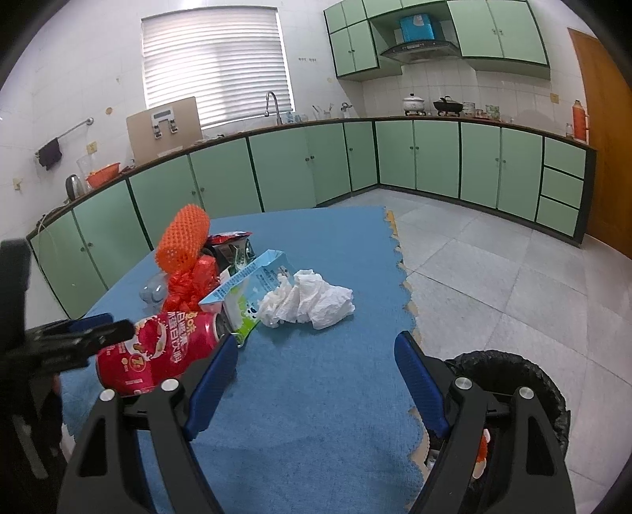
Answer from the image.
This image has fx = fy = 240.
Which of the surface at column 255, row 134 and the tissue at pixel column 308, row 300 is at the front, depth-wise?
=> The tissue at pixel column 308, row 300
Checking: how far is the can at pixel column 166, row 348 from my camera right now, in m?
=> 0.172 meters
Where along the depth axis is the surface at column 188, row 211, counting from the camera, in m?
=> 0.302 meters
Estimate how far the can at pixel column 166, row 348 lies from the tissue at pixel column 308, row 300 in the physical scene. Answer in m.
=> 0.137 meters
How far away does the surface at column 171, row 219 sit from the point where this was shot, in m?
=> 1.357 meters
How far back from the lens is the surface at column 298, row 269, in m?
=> 0.325 meters
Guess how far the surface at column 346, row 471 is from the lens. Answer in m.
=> 0.114 meters
